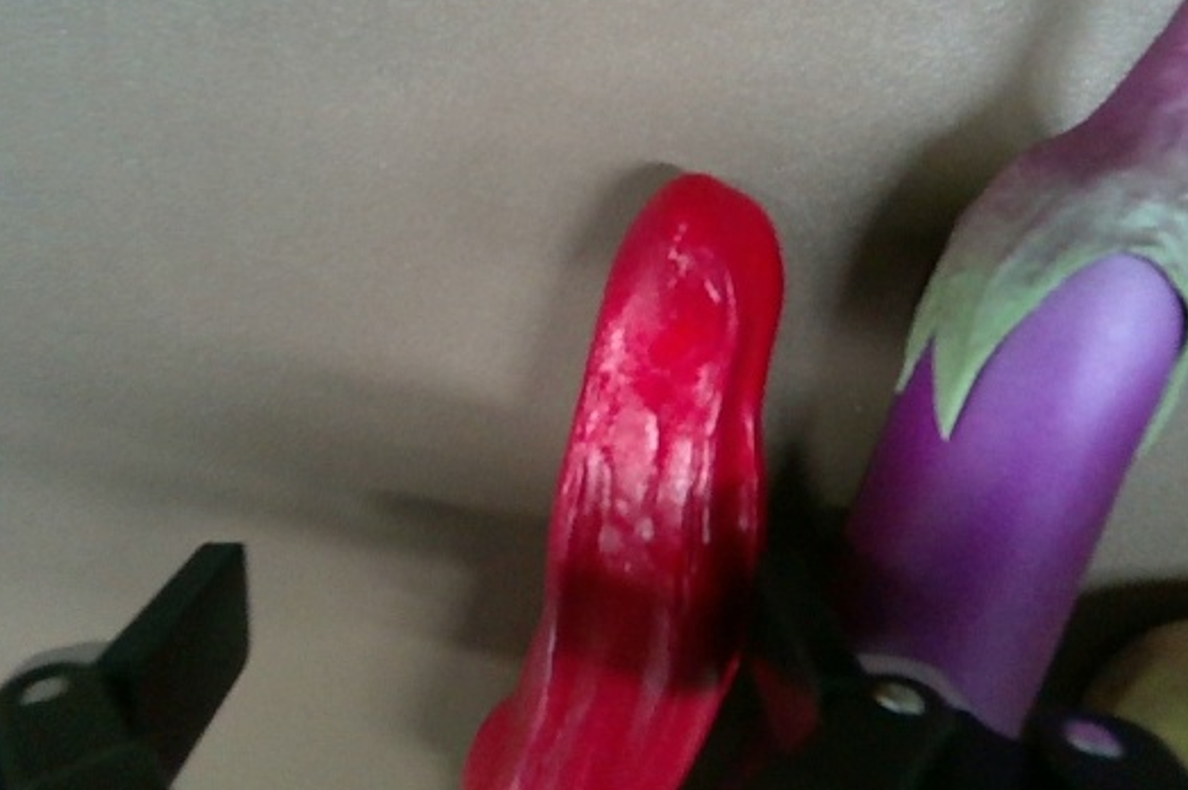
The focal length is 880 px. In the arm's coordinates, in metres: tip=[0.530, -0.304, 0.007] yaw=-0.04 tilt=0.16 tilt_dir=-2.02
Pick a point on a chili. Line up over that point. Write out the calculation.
Chili: pixel (659, 466)
Where the gripper would land: (508, 570)
Error right in the picture ≈ 0.029 m
Error up in the picture ≈ 0.037 m
Picture right, in the arm's axes = (cos(yaw), sin(yaw)) = (cos(-0.04), sin(-0.04)) = (0.999, -0.040)
Picture up, in the arm's axes = (-sin(yaw), cos(yaw)) = (0.040, 0.999)
Move = error right × picture right + error up × picture up = 0.029 × (0.999, -0.040) + 0.037 × (0.040, 0.999) = (0.030, 0.036) m
New position = tip + move = (0.530, -0.304) + (0.030, 0.036) = (0.560, -0.268) m
Length of the move = √(0.030² + 0.036²) = 0.047 m
Lined up to begin with (within 0.02 m)? 0.047 ≥ 0.02, so no
